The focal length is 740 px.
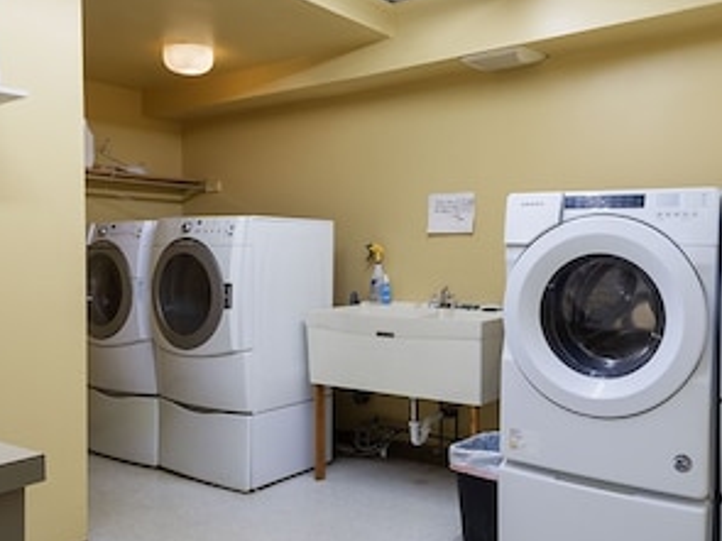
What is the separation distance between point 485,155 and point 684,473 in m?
1.87

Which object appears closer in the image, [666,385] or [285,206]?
[666,385]

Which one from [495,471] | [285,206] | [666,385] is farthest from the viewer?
[285,206]

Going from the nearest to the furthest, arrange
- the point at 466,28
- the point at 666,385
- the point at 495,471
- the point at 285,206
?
1. the point at 666,385
2. the point at 495,471
3. the point at 466,28
4. the point at 285,206

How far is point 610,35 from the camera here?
2.98 meters

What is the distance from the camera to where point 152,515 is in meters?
3.05

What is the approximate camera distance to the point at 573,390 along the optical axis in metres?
2.32

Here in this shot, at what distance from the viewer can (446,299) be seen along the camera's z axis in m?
3.65

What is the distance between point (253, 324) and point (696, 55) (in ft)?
7.19

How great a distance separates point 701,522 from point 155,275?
262 centimetres

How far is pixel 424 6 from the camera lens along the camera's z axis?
11.1 ft

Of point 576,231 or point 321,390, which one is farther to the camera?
point 321,390

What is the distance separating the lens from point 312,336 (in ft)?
11.4

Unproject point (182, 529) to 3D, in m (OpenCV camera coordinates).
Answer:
(-0.69, 1.01, 2.89)

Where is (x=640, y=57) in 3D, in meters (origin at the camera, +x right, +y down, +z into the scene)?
(1.18, -0.90, 3.10)

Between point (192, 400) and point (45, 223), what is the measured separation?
1.34m

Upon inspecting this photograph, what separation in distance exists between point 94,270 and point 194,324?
2.70 ft

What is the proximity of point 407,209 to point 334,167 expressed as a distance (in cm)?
56

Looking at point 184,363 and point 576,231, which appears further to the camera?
point 184,363

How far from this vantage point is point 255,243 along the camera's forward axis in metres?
3.39

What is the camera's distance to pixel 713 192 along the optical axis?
7.14 feet

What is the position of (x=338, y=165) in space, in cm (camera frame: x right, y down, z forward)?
(-12, -59, 413)

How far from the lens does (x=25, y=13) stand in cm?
236
